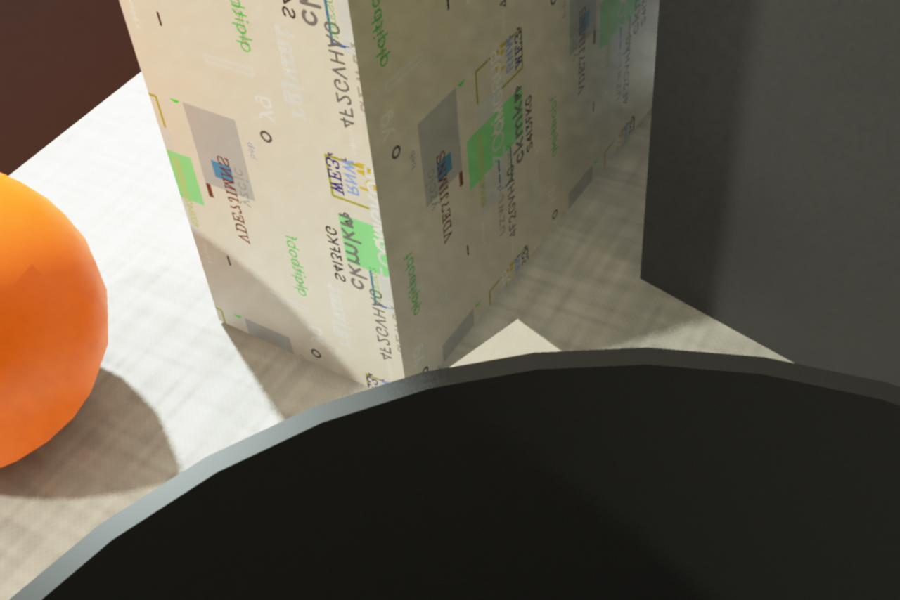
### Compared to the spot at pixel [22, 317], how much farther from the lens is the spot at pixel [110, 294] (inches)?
3 inches

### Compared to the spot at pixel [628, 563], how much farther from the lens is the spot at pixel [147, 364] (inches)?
4 inches

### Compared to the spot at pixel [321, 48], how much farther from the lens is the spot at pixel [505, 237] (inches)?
3 inches

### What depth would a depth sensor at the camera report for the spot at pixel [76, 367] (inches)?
9 inches

